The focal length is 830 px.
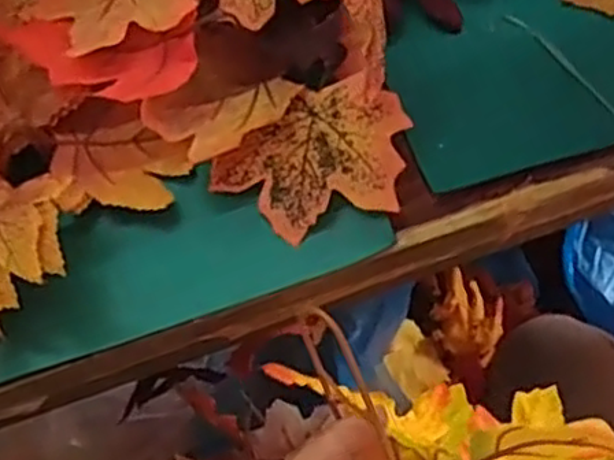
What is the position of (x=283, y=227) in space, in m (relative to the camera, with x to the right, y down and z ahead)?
(-0.011, -0.001, 0.378)

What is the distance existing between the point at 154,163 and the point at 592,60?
22.3 cm

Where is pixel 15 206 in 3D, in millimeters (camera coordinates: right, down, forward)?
(-126, -10, 364)

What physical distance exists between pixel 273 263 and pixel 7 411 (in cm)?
14.1

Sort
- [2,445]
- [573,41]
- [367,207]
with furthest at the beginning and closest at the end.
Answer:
[2,445] → [573,41] → [367,207]

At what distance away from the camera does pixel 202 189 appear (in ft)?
1.31

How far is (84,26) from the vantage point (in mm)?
399

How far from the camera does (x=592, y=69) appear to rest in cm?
40.5

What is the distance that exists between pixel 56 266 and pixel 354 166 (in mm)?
136

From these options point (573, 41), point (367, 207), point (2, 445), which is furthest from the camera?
point (2, 445)

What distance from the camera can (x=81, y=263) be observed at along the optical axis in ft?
1.31

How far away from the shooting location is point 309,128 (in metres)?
0.39

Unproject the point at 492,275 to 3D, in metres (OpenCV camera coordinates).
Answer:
(0.186, 0.046, 0.820)

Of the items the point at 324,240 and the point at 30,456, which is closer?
the point at 324,240

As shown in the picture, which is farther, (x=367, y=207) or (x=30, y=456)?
(x=30, y=456)

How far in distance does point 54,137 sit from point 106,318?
0.09 metres

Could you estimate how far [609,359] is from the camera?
0.60 m

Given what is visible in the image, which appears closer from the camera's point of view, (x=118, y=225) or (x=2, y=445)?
(x=118, y=225)

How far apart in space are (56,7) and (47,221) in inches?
4.98

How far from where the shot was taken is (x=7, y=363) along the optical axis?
37.9cm

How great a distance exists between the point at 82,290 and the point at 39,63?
109 mm

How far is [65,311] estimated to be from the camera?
1.296 feet

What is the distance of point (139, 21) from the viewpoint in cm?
39.1
